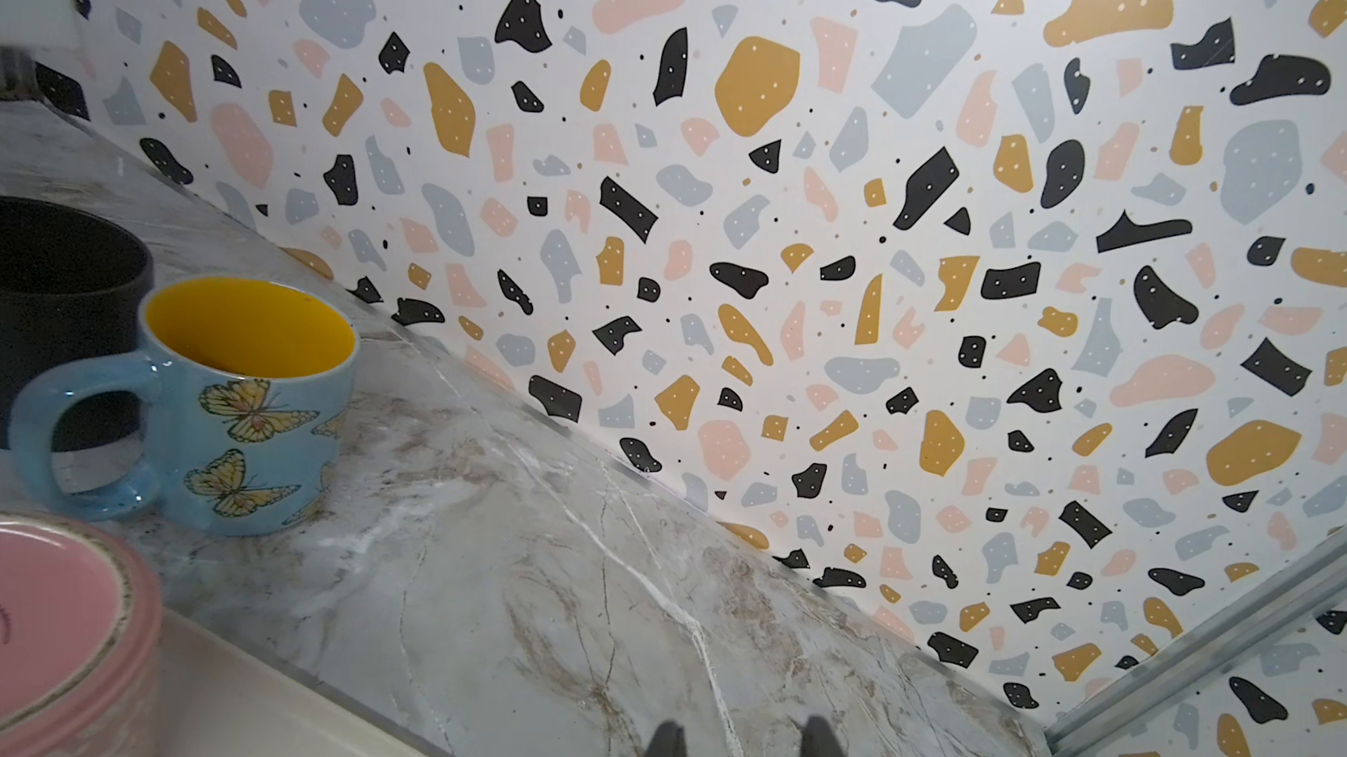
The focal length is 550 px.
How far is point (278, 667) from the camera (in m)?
0.283
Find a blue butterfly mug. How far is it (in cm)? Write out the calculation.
Position in the image: (267, 446)
Opposite edges: (170, 518), (195, 279)
Span in the image = √((195 − 170)² + (518 − 279)²) = 240 px
Physical span ≈ 12.0 cm
Depth = focal length × physical span ÷ span in the image = 550 × 12.0 ÷ 240 = 27.5 cm
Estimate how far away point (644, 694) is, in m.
0.379
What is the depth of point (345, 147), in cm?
47.5
